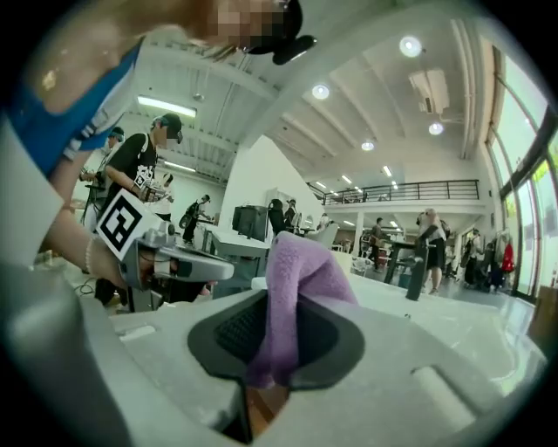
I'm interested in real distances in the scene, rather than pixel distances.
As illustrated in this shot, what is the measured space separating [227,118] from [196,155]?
8.051 ft

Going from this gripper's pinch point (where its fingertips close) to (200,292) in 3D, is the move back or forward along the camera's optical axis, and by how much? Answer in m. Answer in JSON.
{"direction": "forward", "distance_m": 0.073}

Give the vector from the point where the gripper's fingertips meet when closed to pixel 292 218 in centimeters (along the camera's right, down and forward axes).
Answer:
(32.2, -19.7, 340.5)

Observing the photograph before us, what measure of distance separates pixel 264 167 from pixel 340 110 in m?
4.323

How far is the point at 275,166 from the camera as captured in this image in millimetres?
4041

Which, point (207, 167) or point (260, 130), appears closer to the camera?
point (260, 130)

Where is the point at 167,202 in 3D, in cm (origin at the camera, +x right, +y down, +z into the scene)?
(-227.9, -42.6, 216.5)

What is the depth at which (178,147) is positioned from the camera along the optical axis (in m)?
3.269

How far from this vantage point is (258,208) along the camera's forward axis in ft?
8.237

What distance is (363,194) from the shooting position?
617.0cm

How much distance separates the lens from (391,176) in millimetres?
5059

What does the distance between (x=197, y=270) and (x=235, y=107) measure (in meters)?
2.881

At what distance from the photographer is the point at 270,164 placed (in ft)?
12.872

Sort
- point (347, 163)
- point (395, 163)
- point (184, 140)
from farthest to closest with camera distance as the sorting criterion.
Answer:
point (347, 163) > point (395, 163) > point (184, 140)

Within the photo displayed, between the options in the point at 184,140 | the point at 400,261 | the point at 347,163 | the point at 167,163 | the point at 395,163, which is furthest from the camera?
the point at 347,163

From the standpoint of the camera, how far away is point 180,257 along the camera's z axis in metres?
0.135

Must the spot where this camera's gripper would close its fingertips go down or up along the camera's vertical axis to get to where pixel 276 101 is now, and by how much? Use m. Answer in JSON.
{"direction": "up", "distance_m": 1.785}

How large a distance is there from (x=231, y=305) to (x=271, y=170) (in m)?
4.242

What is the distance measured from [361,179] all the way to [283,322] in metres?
8.001

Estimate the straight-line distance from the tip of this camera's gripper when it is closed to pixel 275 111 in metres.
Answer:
2.354

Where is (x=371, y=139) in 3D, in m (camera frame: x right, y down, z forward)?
(4.636, -4.321, 5.230)

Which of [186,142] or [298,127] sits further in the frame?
[298,127]

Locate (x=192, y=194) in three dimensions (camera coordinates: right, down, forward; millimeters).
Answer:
(-3557, -1200, 4652)

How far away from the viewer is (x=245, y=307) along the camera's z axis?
0.245 feet

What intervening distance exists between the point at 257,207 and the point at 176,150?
12.593 ft

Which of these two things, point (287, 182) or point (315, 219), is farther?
point (315, 219)

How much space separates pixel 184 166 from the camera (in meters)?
4.028
